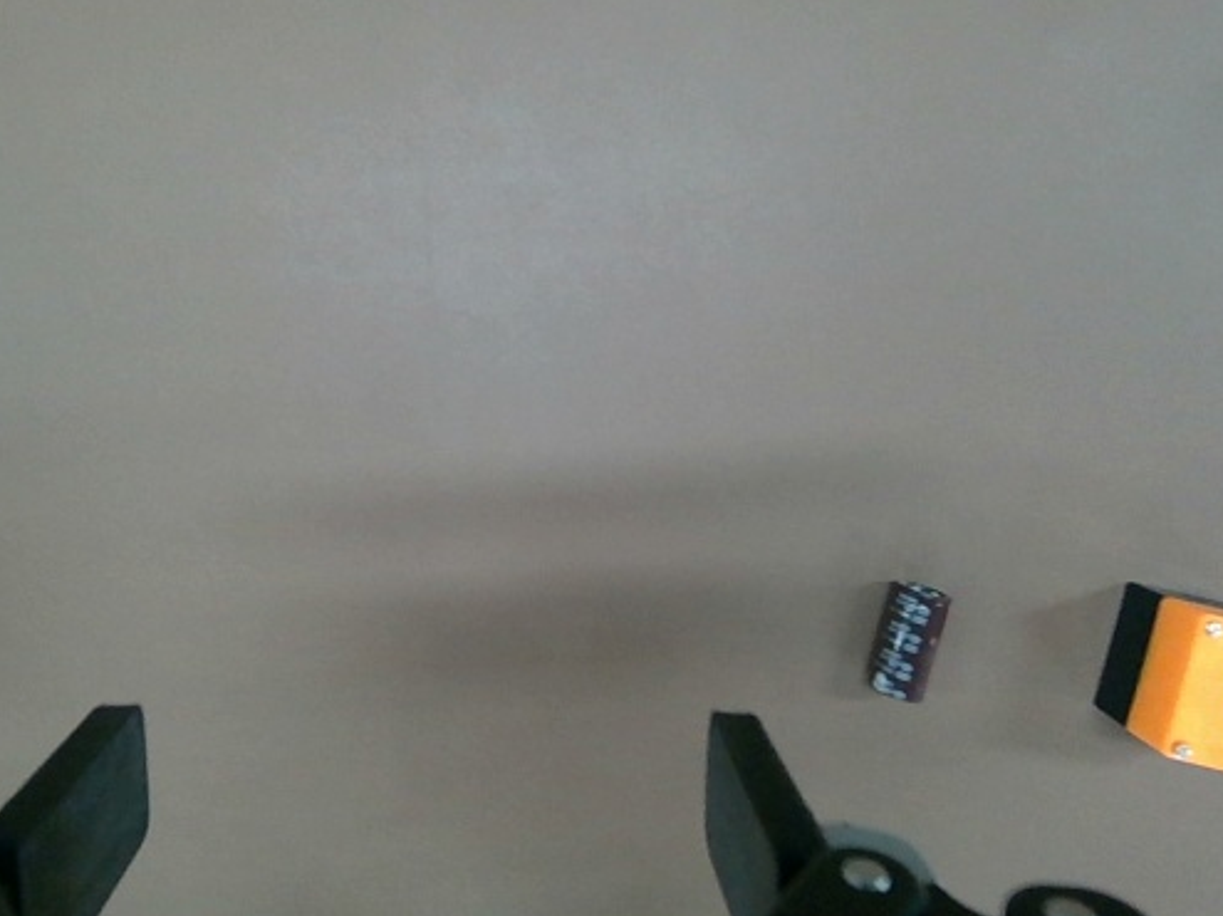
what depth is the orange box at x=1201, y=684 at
48.4 centimetres
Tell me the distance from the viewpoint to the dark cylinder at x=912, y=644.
52.5 centimetres
